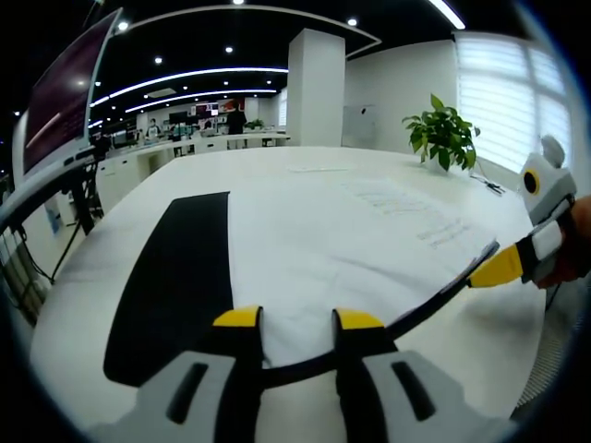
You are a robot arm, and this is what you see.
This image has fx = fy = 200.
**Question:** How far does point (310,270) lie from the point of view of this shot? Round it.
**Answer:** 0.16m

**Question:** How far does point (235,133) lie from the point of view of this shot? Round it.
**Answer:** 3.95m

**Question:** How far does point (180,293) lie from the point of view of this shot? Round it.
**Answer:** 0.13m

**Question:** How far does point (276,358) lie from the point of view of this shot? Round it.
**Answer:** 0.09m

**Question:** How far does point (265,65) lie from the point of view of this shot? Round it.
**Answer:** 3.75m

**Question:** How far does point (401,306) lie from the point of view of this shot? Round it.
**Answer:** 0.12m

